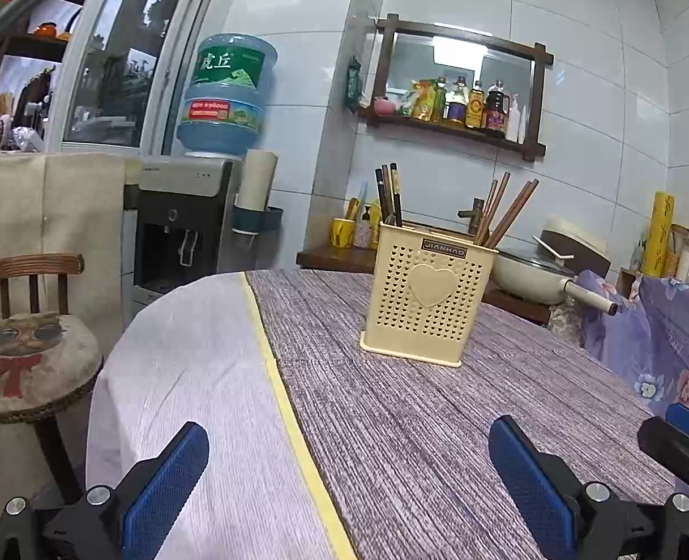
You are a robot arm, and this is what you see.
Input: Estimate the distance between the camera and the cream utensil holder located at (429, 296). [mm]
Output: approximately 394 millimeters
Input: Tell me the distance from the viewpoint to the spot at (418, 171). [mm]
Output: approximately 1361 millimeters
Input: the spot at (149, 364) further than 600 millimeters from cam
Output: nope
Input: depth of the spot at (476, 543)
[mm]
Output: approximately 153 millimeters
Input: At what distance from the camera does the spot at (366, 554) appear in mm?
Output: approximately 143 millimeters
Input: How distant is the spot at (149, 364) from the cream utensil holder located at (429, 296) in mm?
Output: approximately 311 millimeters
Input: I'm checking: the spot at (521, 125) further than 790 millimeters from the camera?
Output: yep
